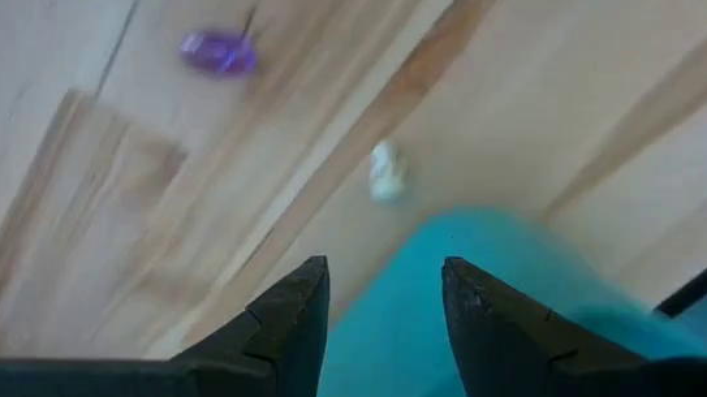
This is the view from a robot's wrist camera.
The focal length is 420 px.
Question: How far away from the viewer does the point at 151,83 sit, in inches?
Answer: Roughly 5.7 in from the viewpoint.

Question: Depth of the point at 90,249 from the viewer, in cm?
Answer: I'd say 17.3 cm.

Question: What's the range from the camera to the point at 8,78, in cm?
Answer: Somewhere near 13.5 cm.

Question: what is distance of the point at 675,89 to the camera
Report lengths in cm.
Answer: I'd say 18.0 cm.

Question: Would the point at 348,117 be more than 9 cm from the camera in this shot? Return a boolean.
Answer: True

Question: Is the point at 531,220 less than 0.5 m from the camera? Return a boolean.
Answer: True

